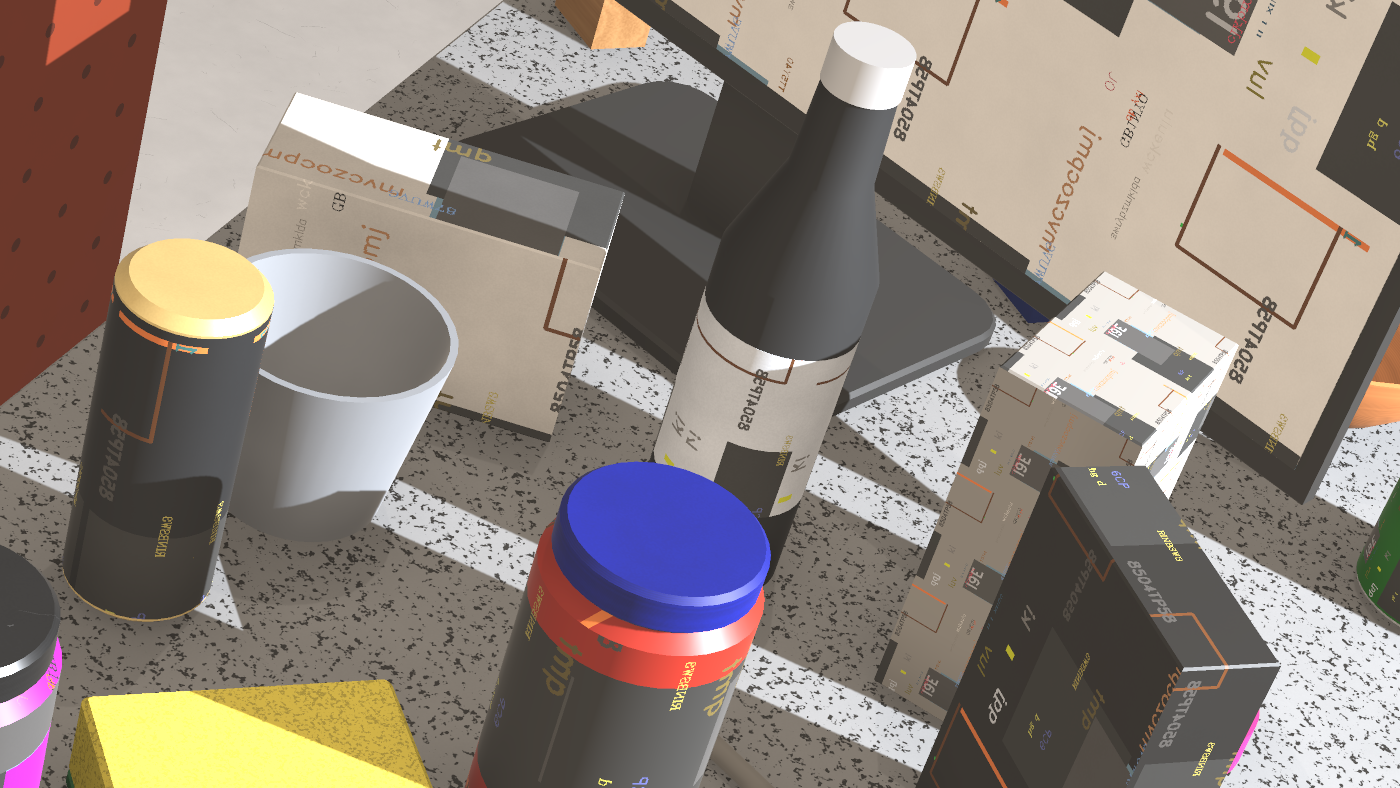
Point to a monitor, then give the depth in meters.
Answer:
(1045, 183), 1.206 meters

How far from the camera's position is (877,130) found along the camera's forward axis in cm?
105.5

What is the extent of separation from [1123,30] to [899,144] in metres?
0.127

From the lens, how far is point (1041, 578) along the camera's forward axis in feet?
3.288

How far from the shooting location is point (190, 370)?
3.256 feet

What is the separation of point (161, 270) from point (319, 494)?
132 millimetres

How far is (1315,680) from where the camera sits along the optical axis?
121.5 centimetres

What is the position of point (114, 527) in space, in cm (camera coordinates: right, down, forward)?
(-20.0, 4.6, 103.4)

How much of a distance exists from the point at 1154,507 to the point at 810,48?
347 mm

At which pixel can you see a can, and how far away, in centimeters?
(166,428), 100.6 centimeters

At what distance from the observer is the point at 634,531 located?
3.084ft

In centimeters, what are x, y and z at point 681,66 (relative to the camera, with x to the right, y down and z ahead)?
(-0.9, -16.0, 147.4)

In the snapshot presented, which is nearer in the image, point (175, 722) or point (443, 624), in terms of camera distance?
point (175, 722)

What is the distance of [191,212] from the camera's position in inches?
109.04

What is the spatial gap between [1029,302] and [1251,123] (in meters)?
0.137

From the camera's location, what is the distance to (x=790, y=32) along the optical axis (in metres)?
1.275

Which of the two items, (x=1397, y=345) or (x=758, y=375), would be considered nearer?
(x=758, y=375)

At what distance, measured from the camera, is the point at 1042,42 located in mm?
1187

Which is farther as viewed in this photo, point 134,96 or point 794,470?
point 134,96
